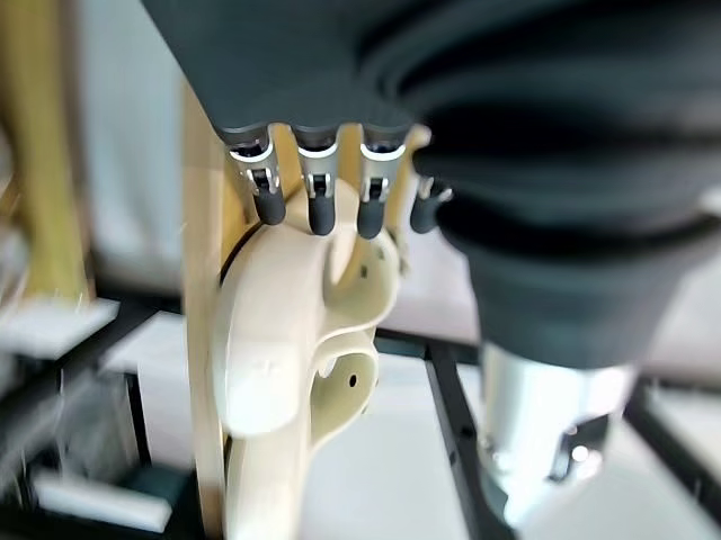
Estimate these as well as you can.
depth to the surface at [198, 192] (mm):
114
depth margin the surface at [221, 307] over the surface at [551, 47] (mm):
94
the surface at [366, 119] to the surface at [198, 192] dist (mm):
68
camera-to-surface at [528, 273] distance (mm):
70
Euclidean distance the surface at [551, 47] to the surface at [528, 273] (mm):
41
